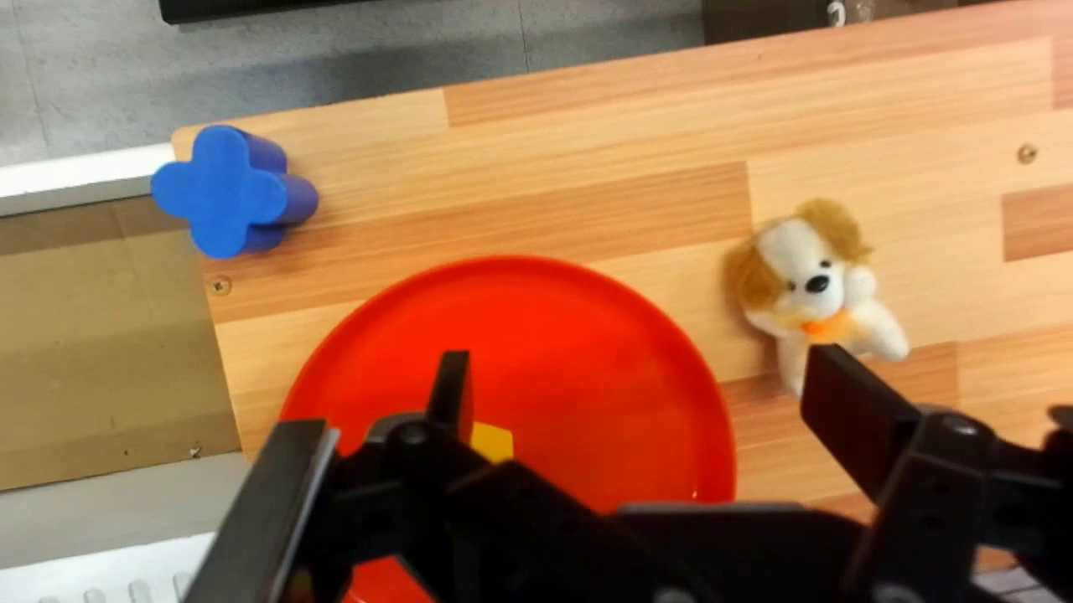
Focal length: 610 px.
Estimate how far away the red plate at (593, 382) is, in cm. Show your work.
True size ≈ 15.9 cm
Edges: (332, 331), (729, 419)
Size in the image = sqrt((729 - 332)^2 + (419 - 331)^2) = 407 px
Depth = focal length * true size / size in the image = 610 * 15.9 / 407 = 23.8 cm
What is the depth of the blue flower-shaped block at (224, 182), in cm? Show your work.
True size ≈ 4.3 cm
Edges: (192, 148), (279, 242)
Size in the image = sqrt((279 - 192)^2 + (242 - 148)^2) = 128 px
Depth = focal length * true size / size in the image = 610 * 4.3 / 128 = 20.5 cm
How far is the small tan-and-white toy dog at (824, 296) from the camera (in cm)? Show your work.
True size ≈ 4.4 cm
Edges: (763, 330), (871, 271)
Size in the image = sqrt((871 - 763)^2 + (330 - 271)^2) = 123 px
Depth = focal length * true size / size in the image = 610 * 4.4 / 123 = 21.8 cm
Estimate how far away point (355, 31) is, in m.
0.795
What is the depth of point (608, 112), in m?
0.243
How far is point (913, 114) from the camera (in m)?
0.252
